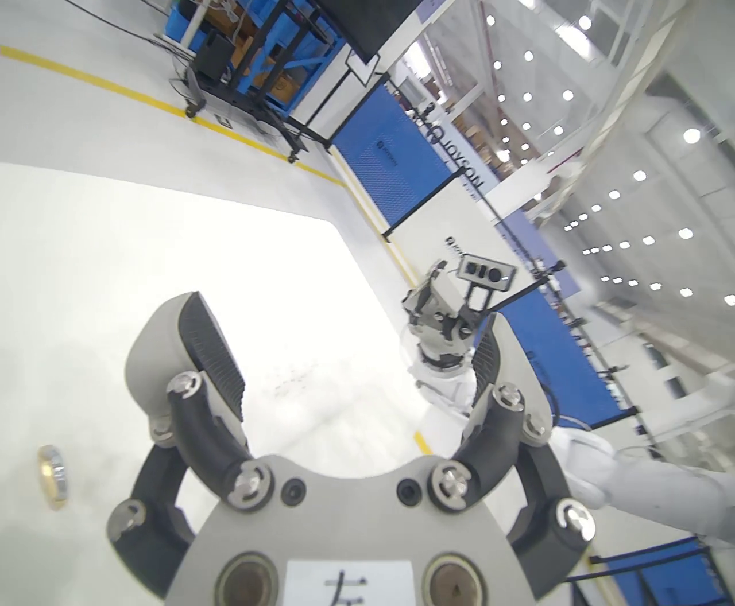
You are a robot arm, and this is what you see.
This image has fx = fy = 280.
Q: Which object lies further away from the lens, the spot at (527, 136) or the spot at (269, 162)?
A: the spot at (527, 136)
Q: Which object lies further away from the lens, the spot at (614, 543) or the spot at (543, 165)?
A: the spot at (543, 165)
Q: Which object lies further away from the lens, the spot at (247, 142) or the spot at (83, 313)?
A: the spot at (247, 142)
Q: From this vantage point, how far off is the spot at (496, 133)?
A: 5.80 m
Q: How much distance lies between the spot at (269, 162) and the spot at (247, 142), point to point?
A: 0.22 m
